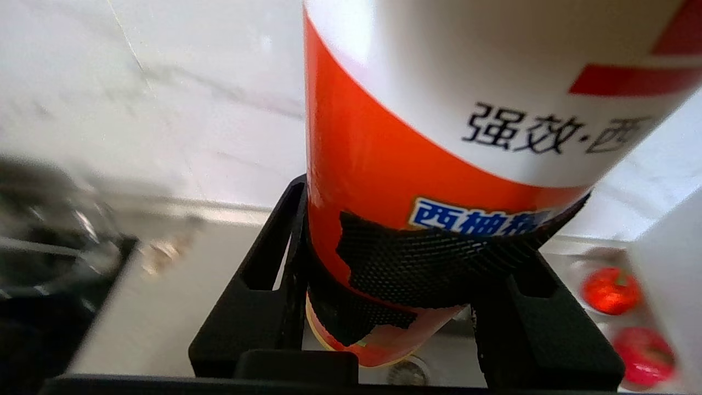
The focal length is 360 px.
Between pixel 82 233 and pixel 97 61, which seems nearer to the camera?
pixel 97 61

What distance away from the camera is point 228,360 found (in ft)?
0.24

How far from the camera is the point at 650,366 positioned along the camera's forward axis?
51.6cm

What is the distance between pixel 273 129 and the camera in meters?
0.52

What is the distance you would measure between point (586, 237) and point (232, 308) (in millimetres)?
768

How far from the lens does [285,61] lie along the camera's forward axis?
42.8cm

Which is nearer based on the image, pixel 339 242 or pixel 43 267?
pixel 339 242

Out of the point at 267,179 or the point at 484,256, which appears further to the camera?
the point at 267,179

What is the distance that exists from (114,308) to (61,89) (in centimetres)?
35.0

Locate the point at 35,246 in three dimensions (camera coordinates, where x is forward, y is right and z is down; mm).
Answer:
(589, -533, 76)

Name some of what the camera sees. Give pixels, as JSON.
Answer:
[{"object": "orange-and-white detergent bottle", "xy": [439, 127]}]

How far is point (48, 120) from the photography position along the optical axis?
0.54m

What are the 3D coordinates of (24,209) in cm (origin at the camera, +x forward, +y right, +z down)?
(63.4, -59.3, 1.5)

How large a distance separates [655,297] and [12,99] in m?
1.07

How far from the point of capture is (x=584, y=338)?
77 millimetres

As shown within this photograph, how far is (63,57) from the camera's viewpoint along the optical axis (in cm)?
44.8

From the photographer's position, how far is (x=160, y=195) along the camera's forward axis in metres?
0.68

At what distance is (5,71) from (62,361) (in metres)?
0.42
